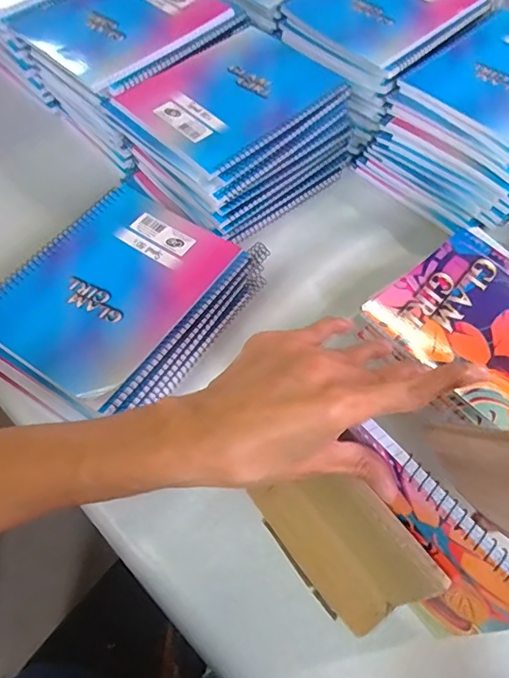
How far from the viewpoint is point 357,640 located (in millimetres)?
354

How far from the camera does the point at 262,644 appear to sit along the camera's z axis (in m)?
0.353

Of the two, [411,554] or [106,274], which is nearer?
[411,554]

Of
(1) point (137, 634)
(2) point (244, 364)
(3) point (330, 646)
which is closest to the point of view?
(2) point (244, 364)

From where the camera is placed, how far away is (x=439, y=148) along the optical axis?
52.9cm

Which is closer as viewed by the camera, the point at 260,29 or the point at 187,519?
the point at 187,519

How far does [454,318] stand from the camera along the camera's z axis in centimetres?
42.9

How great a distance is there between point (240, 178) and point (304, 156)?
96 millimetres

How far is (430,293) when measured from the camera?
0.442 metres

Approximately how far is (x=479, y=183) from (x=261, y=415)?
16.10 inches

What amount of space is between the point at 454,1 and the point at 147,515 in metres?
0.666

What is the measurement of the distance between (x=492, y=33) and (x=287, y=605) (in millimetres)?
630

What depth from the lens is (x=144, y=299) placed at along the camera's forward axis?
0.442 meters

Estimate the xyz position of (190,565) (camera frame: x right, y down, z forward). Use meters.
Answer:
(-0.049, 0.175, 0.381)

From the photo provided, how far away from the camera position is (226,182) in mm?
474

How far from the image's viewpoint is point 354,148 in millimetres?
595

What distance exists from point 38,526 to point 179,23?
1135 mm

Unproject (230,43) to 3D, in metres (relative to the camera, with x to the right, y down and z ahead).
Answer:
(-0.026, -0.329, 0.561)

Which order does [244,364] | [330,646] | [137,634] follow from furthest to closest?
[137,634] → [330,646] → [244,364]

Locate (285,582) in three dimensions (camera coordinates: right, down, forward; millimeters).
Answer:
(24, 184, 373)

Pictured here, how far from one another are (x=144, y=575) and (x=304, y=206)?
0.415 meters

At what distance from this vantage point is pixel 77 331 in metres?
0.424

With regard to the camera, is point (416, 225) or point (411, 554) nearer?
point (411, 554)
